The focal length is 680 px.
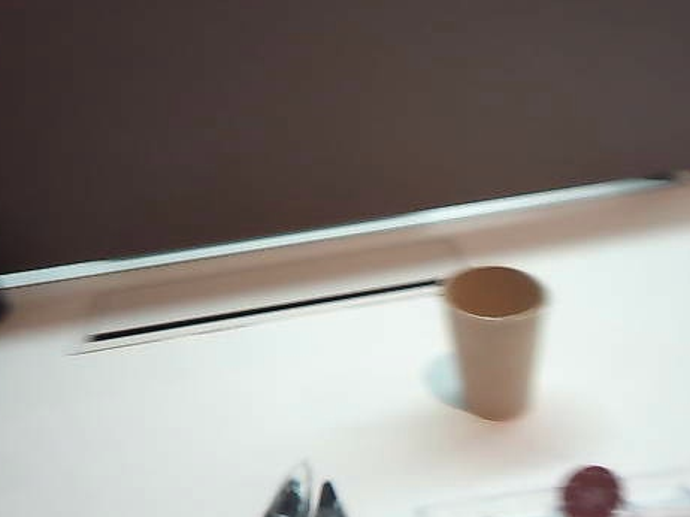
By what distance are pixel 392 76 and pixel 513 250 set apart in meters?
0.220

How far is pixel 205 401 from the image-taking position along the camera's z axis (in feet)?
1.772

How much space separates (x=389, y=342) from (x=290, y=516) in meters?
0.497

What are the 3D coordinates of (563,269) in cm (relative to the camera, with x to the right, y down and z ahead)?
(21.6, 1.1, 66.1)

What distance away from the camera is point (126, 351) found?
0.614 meters

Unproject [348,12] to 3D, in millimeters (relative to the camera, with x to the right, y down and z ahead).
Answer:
(4, -238, 650)

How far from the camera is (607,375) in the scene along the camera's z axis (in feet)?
1.687

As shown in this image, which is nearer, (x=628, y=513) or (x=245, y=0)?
(x=628, y=513)

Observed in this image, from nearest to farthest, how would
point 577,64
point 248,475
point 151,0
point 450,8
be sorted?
point 248,475 < point 151,0 < point 450,8 < point 577,64

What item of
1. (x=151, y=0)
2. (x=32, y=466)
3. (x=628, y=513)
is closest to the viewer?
(x=628, y=513)

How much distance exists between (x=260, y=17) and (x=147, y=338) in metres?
0.317

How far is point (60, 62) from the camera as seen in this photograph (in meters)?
0.633

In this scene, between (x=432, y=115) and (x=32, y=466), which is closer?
(x=32, y=466)

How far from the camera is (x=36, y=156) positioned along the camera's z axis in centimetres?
67.3

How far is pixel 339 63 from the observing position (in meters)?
0.672

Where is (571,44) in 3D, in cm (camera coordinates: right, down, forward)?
(23.7, -22.5, 69.8)

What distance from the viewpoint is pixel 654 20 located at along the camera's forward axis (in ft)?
2.294

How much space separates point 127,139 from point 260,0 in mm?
189

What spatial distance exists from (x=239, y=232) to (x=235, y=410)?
26.3 cm

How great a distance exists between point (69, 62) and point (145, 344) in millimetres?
269

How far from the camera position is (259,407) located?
0.525 meters

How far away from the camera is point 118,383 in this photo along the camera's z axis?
57.3 cm

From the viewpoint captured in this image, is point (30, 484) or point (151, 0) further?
point (151, 0)
